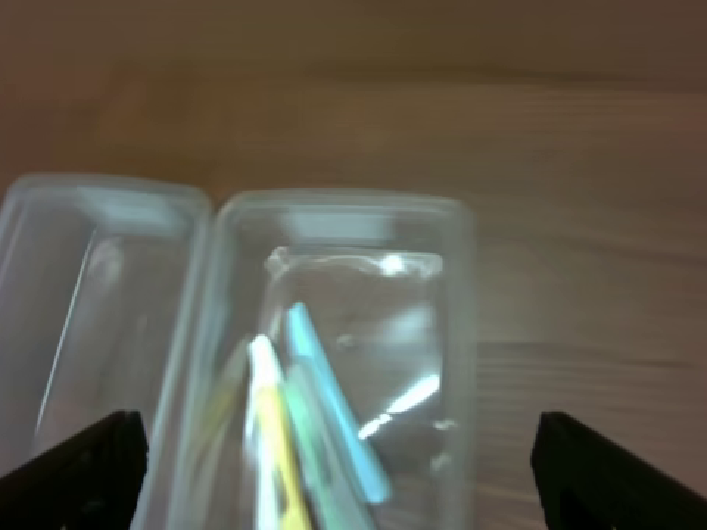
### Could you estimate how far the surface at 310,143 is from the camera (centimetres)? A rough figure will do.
That's 46 centimetres.

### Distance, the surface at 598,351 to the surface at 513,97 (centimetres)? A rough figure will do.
I'd say 24 centimetres.

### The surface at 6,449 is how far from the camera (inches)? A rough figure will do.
Its depth is about 16 inches.

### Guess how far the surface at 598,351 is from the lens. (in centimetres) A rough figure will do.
Estimated at 39 centimetres.

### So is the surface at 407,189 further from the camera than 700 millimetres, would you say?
no

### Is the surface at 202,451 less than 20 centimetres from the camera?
no

